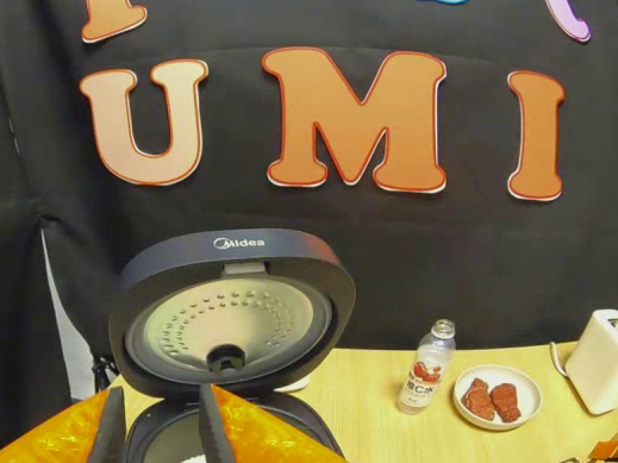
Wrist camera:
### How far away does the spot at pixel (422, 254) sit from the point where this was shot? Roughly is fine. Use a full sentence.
The estimated depth of the spot at pixel (422, 254) from the camera is 77 cm.

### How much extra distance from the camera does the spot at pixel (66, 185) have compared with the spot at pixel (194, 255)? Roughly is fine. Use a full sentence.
The range offset of the spot at pixel (66, 185) beyond the spot at pixel (194, 255) is 60 cm.

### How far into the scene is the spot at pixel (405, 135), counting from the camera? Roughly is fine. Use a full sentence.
The spot at pixel (405, 135) lies at roughly 70 cm from the camera.

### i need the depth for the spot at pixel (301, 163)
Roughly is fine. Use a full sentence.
The distance from the camera to the spot at pixel (301, 163) comes out to 75 cm.

